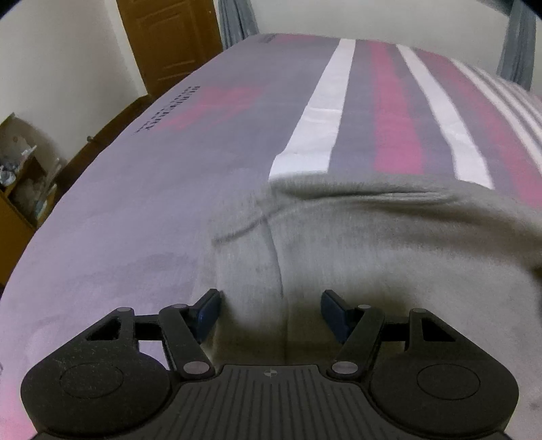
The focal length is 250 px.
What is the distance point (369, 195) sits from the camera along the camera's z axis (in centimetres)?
17.3

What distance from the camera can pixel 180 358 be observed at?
0.063 metres

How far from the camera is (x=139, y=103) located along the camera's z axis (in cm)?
191.2

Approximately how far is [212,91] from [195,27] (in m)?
1.571

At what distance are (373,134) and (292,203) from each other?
182 millimetres

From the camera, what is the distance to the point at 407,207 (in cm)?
16.5

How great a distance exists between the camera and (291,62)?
49.3 cm

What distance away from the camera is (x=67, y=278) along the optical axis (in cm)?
20.6

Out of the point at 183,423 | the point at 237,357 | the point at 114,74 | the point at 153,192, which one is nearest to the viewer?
the point at 183,423

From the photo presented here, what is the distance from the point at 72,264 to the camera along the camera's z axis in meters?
0.216

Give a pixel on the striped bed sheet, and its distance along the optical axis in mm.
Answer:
(169, 162), 291 mm

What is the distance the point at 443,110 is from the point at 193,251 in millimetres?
437

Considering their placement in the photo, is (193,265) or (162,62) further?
(162,62)

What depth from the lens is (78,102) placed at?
133.5 cm

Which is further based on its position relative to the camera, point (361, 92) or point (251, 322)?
point (361, 92)

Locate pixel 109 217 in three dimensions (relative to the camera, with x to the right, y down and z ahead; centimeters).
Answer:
(-19.0, -1.9, 25.0)

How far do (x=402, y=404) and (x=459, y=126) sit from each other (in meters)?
0.414

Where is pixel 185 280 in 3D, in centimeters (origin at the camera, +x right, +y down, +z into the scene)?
(-7.1, 3.7, 19.3)
